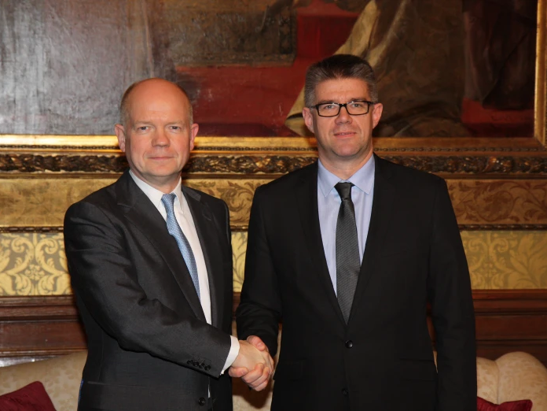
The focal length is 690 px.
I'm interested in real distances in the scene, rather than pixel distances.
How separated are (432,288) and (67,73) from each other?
7.30 ft

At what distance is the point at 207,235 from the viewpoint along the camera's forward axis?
8.68 ft

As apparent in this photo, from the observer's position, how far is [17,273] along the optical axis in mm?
3683

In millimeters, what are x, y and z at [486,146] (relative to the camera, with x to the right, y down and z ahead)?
(1220, -336, 3983)

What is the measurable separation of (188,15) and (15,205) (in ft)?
4.50

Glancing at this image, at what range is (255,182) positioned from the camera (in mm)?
3845

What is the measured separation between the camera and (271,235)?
2.73 meters

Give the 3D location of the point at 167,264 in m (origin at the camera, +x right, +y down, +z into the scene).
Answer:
(-0.37, 0.21, 2.42)

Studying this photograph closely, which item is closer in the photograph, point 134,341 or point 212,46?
point 134,341

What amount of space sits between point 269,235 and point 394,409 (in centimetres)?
80

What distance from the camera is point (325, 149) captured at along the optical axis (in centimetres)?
268

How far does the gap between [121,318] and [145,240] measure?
298 mm

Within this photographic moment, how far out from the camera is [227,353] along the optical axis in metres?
2.38

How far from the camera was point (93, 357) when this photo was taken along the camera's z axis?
7.93ft

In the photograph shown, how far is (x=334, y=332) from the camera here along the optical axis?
8.16 ft

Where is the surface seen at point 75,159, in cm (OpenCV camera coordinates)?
(-105, -24, 365)

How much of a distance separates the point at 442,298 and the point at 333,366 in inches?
18.6

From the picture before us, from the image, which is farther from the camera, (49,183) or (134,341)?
(49,183)

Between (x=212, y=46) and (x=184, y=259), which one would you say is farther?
(x=212, y=46)

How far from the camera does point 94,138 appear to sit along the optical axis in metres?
3.68

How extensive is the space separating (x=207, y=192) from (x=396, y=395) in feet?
5.70
